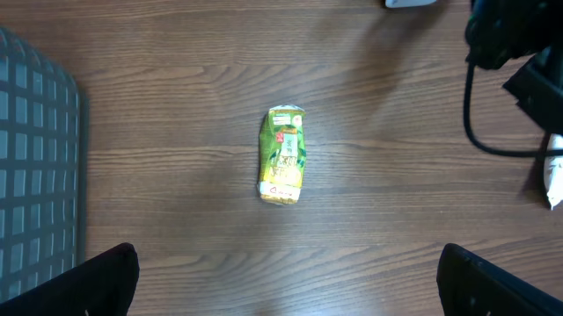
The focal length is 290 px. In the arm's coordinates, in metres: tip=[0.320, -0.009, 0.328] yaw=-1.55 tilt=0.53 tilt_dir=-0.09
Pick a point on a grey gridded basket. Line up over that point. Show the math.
Grey gridded basket: pixel (44, 104)
Going straight down, the gripper lands at: (267, 198)
Gap right in the image ≈ -0.261 m
Gap up in the image ≈ 0.111 m
Image right, in the arm's axes = (cos(yaw), sin(yaw)) = (cos(-1.55), sin(-1.55)) = (0.021, -1.000)
Image up, in the arm's axes = (-sin(yaw), cos(yaw)) = (1.000, 0.021)
Move = gap right × image right + gap up × image up = -0.261 × (0.021, -1.000) + 0.111 × (1.000, 0.021) = (0.106, 0.263) m
Target = tip + move = (0.320, -0.009) + (0.106, 0.263) = (0.426, 0.254) m
Distance to move = √(0.106² + 0.263²) = 0.284 m
Lined up already (within 0.02 m)? 0.284 ≥ 0.02, so no
